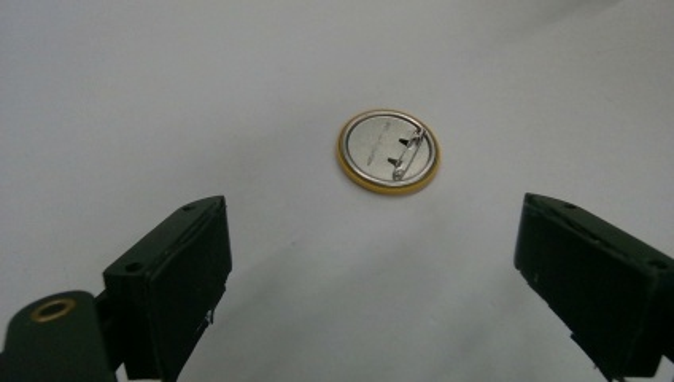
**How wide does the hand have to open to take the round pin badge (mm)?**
44 millimetres

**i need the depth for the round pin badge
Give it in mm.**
153 millimetres

